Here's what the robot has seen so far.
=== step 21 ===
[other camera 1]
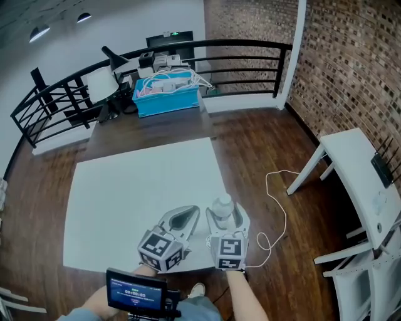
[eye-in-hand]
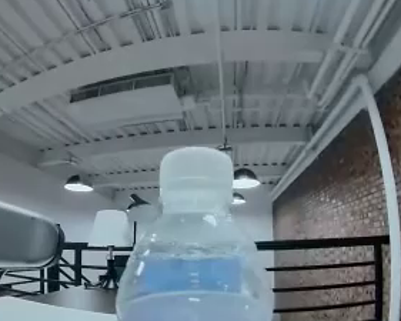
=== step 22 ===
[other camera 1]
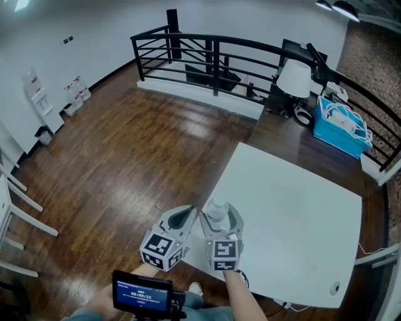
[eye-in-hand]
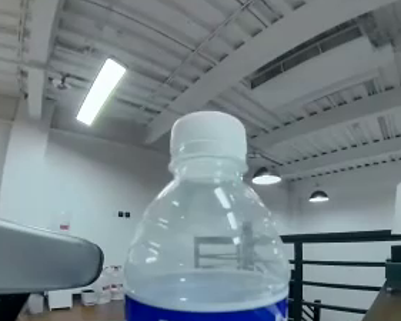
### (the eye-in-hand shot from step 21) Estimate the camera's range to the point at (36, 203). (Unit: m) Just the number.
3.55

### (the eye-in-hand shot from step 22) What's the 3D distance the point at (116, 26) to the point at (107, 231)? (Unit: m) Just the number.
2.55

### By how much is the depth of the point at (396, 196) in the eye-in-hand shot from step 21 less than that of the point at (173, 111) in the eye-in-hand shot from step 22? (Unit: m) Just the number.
1.58

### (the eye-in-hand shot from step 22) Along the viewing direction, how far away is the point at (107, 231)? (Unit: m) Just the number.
2.89

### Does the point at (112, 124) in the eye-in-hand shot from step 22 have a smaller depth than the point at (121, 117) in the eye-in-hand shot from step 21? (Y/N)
N

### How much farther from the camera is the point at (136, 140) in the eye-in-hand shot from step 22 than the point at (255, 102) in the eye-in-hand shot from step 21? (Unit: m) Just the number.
0.60

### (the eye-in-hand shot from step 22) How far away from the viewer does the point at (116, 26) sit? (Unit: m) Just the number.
1.95

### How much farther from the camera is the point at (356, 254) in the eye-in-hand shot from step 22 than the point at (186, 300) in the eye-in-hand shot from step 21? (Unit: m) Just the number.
3.42

